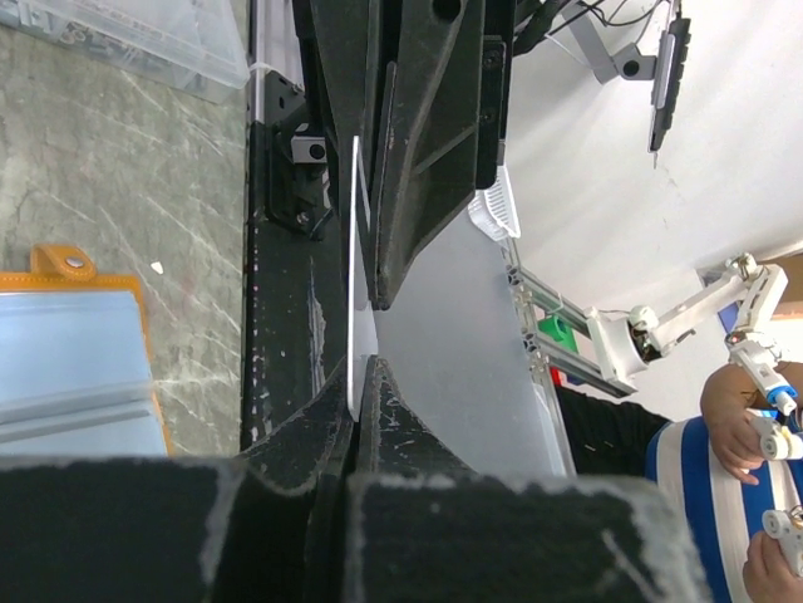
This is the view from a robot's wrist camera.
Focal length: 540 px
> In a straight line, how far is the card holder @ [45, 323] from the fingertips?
About 246 millimetres straight-line.
